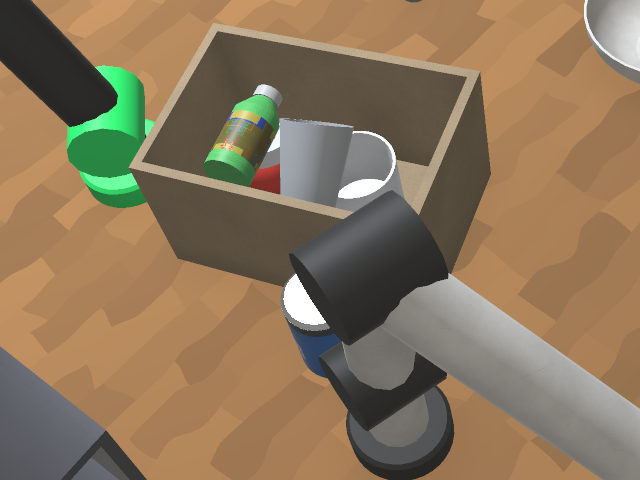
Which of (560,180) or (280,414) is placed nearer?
(280,414)

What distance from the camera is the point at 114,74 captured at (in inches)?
49.91

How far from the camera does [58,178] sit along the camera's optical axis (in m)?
1.371

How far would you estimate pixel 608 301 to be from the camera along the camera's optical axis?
114.3cm

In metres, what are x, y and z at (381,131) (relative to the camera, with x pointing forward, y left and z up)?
(1.252, -0.068, 0.119)

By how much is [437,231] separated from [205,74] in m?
0.309

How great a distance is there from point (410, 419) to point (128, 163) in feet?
1.501

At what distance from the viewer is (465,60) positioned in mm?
1354

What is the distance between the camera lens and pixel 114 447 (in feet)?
2.798

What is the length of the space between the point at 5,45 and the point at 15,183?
0.289 metres

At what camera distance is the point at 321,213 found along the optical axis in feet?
3.472

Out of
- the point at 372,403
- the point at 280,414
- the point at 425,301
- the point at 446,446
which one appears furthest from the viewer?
the point at 280,414

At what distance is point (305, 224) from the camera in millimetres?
1087

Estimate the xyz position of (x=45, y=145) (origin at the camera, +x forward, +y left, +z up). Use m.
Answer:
(1.405, 0.339, 0.117)

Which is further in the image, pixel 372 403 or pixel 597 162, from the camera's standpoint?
pixel 597 162

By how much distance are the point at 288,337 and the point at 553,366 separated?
43.0cm

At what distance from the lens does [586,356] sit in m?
1.115
